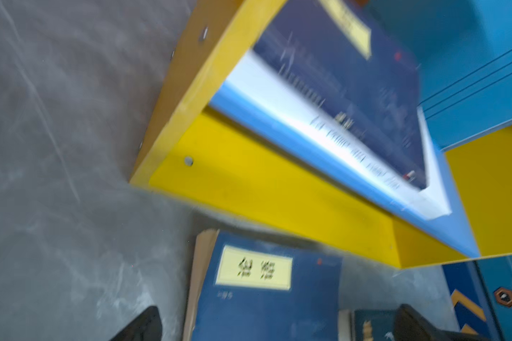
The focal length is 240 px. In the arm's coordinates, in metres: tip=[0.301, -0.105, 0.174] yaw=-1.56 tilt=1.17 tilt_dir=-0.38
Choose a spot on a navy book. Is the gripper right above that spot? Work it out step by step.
Navy book: at (260, 327)
Where the gripper would land: (147, 333)
Gap right in the picture ≈ 0.095 m
Gap up in the picture ≈ 0.006 m
Picture right, in the arm's axes = (cos(yaw), sin(yaw)) = (cos(-1.56), sin(-1.56)) = (0.011, -1.000)
Picture up, in the arm's axes = (-sin(yaw), cos(yaw)) = (1.000, 0.011)
Move = gap right × picture right + gap up × picture up = 0.095 × (0.011, -1.000) + 0.006 × (1.000, 0.011) = (0.007, -0.095) m
Target = tip + move = (0.301, -0.105) + (0.007, -0.095) = (0.308, -0.200) m
Length of the move = √(0.007² + (-0.095)²) = 0.095 m
Lined up (within 0.02 m)? 0.095 ≥ 0.02, so no
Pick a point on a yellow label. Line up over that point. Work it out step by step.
Yellow label: at (249, 268)
Where the gripper would land: (147, 333)
Gap right in the picture ≈ 0.074 m
Gap up in the picture ≈ 0.053 m
Picture right, in the arm's axes = (cos(yaw), sin(yaw)) = (cos(-1.56), sin(-1.56)) = (0.011, -1.000)
Picture up, in the arm's axes = (-sin(yaw), cos(yaw)) = (1.000, 0.011)
Move = gap right × picture right + gap up × picture up = 0.074 × (0.011, -1.000) + 0.053 × (1.000, 0.011) = (0.054, -0.073) m
Target = tip + move = (0.301, -0.105) + (0.054, -0.073) = (0.355, -0.178) m
Length of the move = √(0.054² + (-0.073)²) = 0.091 m
Lined up before the move (within 0.02 m)? 0.091 ≥ 0.02, so no
